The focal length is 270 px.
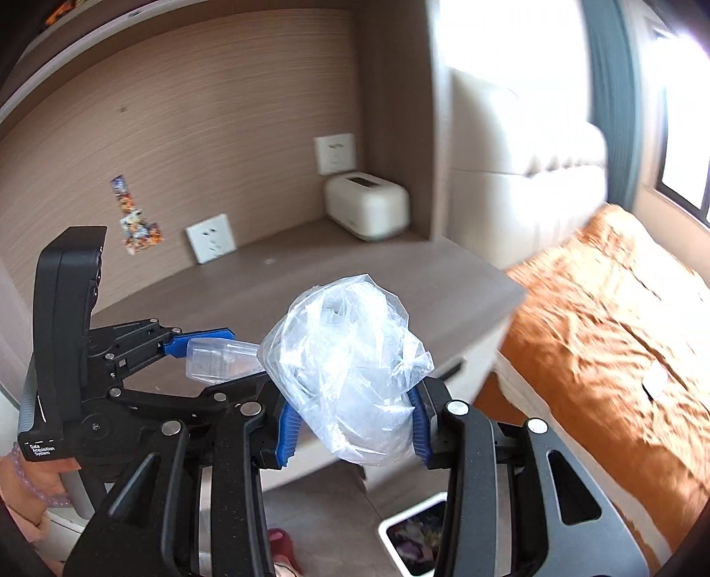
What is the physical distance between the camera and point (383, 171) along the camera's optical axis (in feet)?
1.73

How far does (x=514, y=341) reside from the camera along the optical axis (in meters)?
0.63

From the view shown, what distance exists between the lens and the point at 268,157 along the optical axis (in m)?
0.47

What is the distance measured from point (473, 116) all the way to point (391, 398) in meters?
0.66

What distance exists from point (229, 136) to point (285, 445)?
1.698ft

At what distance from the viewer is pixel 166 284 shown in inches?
18.10

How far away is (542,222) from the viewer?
2.334ft

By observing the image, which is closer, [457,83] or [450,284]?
[450,284]

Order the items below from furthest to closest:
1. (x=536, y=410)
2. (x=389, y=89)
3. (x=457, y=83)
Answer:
(x=536, y=410) > (x=457, y=83) > (x=389, y=89)

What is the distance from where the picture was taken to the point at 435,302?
0.36 m

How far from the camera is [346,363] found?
0.08 metres

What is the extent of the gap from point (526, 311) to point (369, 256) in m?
0.52

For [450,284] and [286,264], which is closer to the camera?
[450,284]

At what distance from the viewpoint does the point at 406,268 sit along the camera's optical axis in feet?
1.41

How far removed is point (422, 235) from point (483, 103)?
15.32 inches

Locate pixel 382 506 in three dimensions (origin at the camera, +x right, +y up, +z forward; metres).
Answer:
(0.099, -0.740, 0.721)

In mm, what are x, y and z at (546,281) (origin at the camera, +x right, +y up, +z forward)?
(646, 33, 752)
